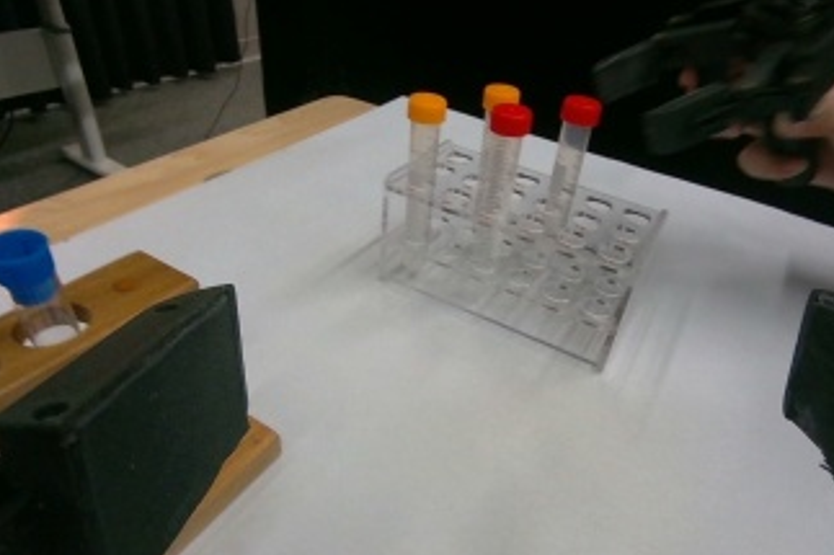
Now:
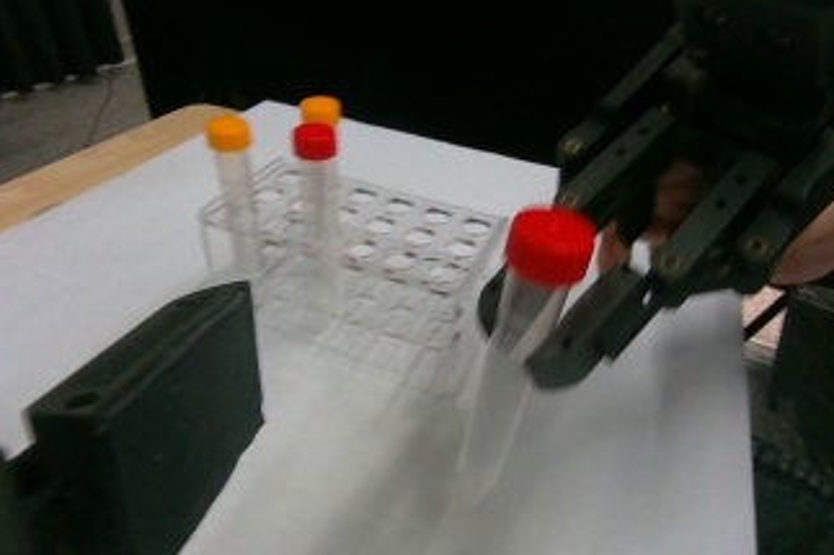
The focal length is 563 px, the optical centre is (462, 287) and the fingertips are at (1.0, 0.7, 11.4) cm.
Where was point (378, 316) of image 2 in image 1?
[539, 287]
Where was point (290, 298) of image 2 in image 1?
[452, 265]
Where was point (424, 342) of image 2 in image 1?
[581, 316]
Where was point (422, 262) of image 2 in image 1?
[589, 240]
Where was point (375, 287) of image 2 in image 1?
[541, 260]
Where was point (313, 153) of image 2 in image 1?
[509, 130]
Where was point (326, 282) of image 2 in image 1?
[492, 252]
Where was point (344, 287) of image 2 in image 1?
[509, 258]
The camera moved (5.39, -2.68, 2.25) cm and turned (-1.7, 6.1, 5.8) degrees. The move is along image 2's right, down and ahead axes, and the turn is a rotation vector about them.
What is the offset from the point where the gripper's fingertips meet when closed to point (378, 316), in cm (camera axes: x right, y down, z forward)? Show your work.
Match in image 1: (539, 287)
Lens distortion: small
Corrected for the turn = (539, 287) rotated by (1.7, -6.1, -5.8) degrees = (477, 266)
Shift in x = 477 − 378 = 99 px
Pixels from centre = 477 − 462 = 15 px
Depth = (focal length × move right − pixels from centre × move ahead) ÷ shift = (563 × 5.39 − 15 × 2.25) ÷ 99 = (3034.57 − 33.75) ÷ 99 = 3000.82 ÷ 99 = 30.3 cm
Right of the camera = (x − centre x) × depth ÷ focal length = (378 − 462) × 30.3 ÷ 563 = -4.5 cm
Down from the camera = (y − centre y) × depth ÷ focal length = (316 − 287) × 30.3 ÷ 563 = 1.6 cm
Offset = (right, down, depth) − fingertips = (-4.5, 1.6, 30.3) − (1.0, 0.7, 11.4) = (-5.5, 0.9, 18.9) cm
Between the fingers? no
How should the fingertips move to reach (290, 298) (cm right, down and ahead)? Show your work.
Match in image 1: (452, 265)
Lens distortion: small
Corrected for the turn = (452, 265) rotated by (1.7, -6.1, -5.8) degrees = (389, 252)
Shift in x = 389 − 290 = 99 px
Pixels from centre = 389 − 462 = -73 px
Depth = (focal length × move right − pixels from centre × move ahead) ÷ shift = (563 × 5.39 − (-73) × 2.25) ÷ 99 = (3034.57 − (-164.25)) ÷ 99 = 3198.82 ÷ 99 = 32.3 cm
Right of the camera = (x − centre x) × depth ÷ focal length = (290 − 462) × 32.3 ÷ 563 = -9.9 cm
Down from the camera = (y − centre y) × depth ÷ focal length = (298 − 287) × 32.3 ÷ 563 = 0.6 cm
Offset = (right, down, depth) − fingertips = (-9.9, 0.6, 32.3) − (1.0, 0.7, 11.4) = (-10.9, -0.1, 20.9) cm
Between the fingers? no
